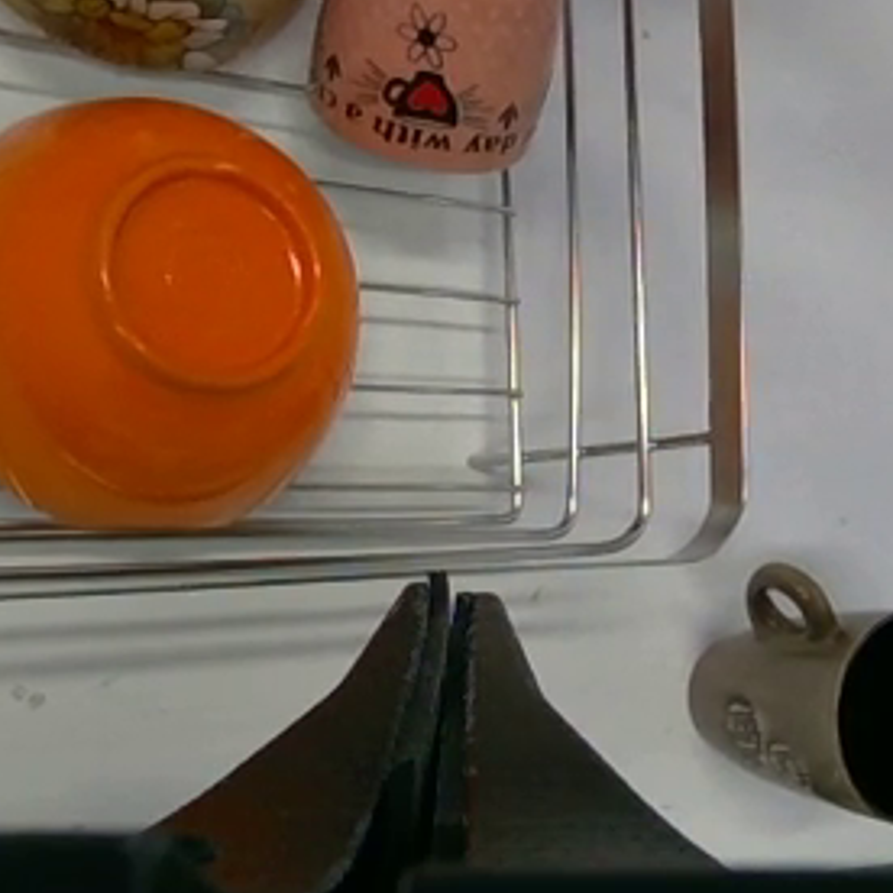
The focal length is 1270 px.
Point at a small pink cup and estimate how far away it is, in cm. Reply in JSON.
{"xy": [441, 8], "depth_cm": 32.6}
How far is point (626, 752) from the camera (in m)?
0.45
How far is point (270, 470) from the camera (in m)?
0.32
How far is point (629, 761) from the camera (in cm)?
44.5
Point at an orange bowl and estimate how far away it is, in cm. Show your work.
Pixel: (134, 299)
Endpoints: (134, 101), (134, 525)
Span in pixels = 525 - 101 = 424 px
Physical span ~ 10.3 cm
Depth = focal length * physical span / span in pixels = 1270 * 10.3 / 424 = 30.9 cm
